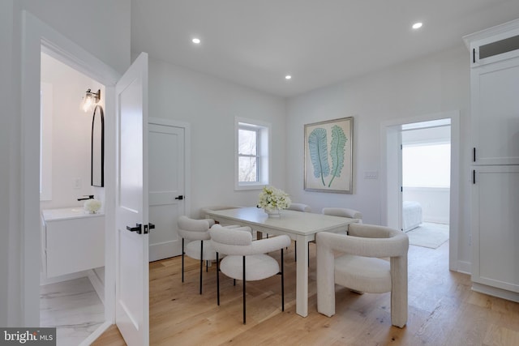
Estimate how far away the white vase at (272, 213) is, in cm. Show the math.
Edges: (264, 211), (281, 211)
True size: about 20.8 cm
Size in pixels = 281 - 264 = 17 px
Focal length: about 250 px
Depth = focal length * true size / size in pixels = 250 * 20.8 / 17 = 305.9 cm
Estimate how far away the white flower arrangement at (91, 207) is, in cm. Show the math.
Edges: (83, 206), (101, 206)
True size: about 16.7 cm
Size in pixels = 101 - 83 = 18 px
Depth = focal length * true size / size in pixels = 250 * 16.7 / 18 = 231.9 cm
